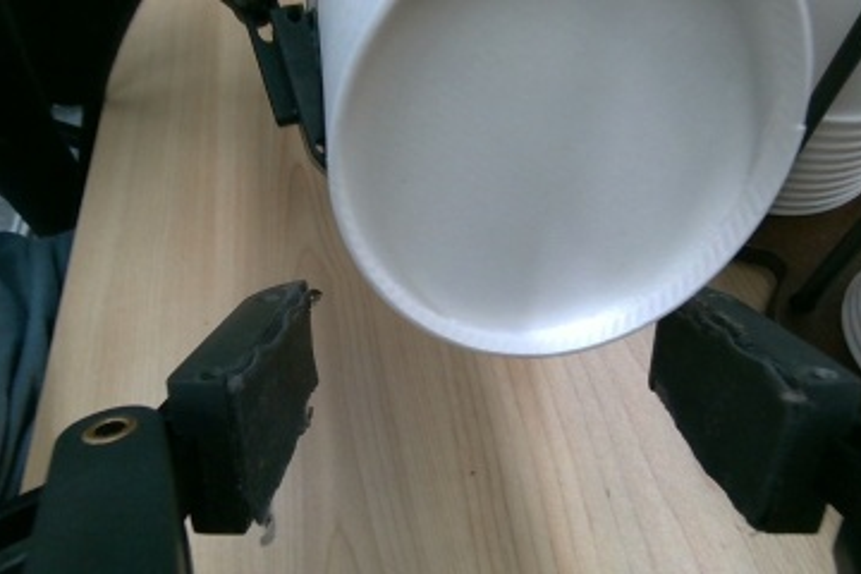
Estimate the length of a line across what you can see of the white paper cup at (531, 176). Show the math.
Actual size: about 5.9 cm
Edges: (328, 176), (783, 176)
Size in the image = 783 - 328 = 455 px
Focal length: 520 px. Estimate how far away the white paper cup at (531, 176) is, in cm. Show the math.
Distance from the camera = focal length * actual size / size in the image = 520 * 5.9 / 455 = 6.7 cm
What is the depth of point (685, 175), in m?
0.066
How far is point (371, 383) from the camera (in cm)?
21.2
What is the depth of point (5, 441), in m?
0.215
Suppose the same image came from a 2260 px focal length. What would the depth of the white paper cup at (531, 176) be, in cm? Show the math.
Distance from the camera = focal length * actual size / size in the image = 2260 * 5.9 / 455 = 29.3 cm
